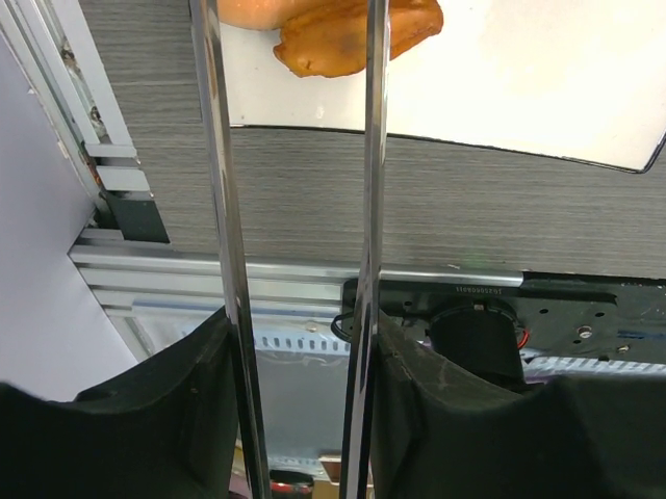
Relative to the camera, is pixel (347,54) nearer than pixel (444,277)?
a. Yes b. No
a
